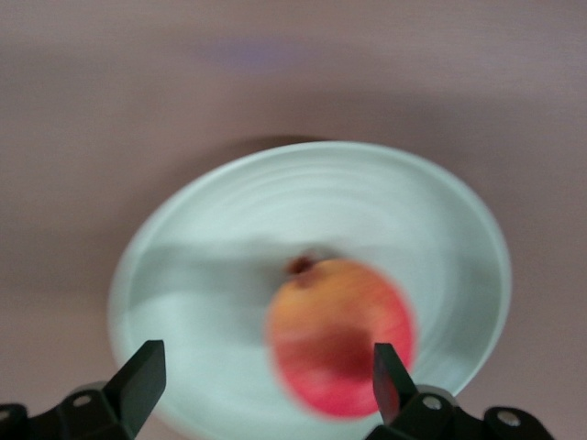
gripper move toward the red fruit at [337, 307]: right 3.0 cm, up 2.0 cm, forward 0.2 cm
